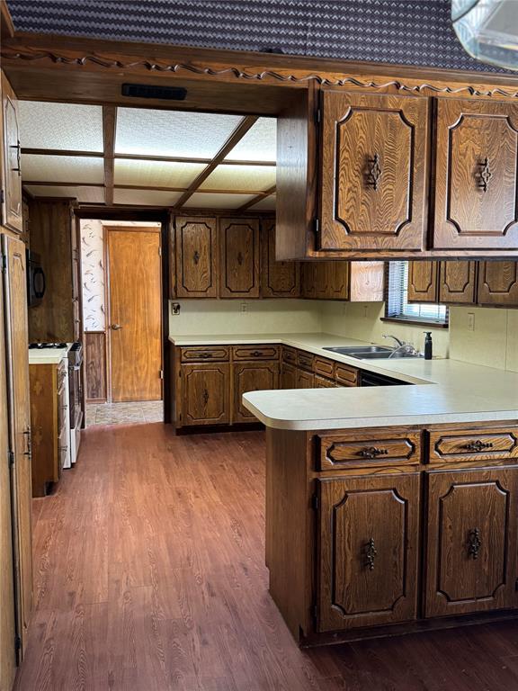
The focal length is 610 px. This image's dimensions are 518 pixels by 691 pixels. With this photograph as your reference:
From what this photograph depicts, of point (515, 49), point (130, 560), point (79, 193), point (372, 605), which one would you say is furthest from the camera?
point (79, 193)

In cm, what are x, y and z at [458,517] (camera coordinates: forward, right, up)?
(248, 81, -70)

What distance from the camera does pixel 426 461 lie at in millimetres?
2432

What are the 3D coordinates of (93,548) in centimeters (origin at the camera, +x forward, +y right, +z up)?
(334, -91, -112)

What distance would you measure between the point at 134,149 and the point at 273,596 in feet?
8.06

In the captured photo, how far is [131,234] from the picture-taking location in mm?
7520

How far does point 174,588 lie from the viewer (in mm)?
2893

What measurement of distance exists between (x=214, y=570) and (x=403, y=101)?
234 centimetres

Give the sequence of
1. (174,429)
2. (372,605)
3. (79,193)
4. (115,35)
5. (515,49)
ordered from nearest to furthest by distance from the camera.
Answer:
(515,49) < (115,35) < (372,605) < (79,193) < (174,429)

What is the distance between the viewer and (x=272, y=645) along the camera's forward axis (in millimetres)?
2430

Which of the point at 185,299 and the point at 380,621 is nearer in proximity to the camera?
the point at 380,621

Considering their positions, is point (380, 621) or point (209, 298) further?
point (209, 298)

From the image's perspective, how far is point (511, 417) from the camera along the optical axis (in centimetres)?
247

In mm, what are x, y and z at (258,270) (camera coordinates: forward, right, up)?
(6297, -5, 779)

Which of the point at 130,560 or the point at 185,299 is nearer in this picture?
the point at 130,560

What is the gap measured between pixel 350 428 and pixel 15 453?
47.7 inches

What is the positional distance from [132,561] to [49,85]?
229 cm

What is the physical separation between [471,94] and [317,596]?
2072mm

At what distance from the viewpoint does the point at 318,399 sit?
2.63 m

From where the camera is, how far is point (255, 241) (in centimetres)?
626

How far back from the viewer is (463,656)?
2367 mm

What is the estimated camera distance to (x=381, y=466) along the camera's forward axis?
7.80 feet

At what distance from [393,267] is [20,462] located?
12.1ft
